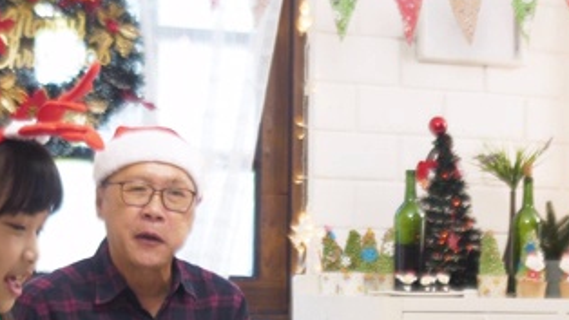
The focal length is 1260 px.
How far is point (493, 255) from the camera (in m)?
4.684
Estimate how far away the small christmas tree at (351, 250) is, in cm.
471.5
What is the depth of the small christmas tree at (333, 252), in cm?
473.0
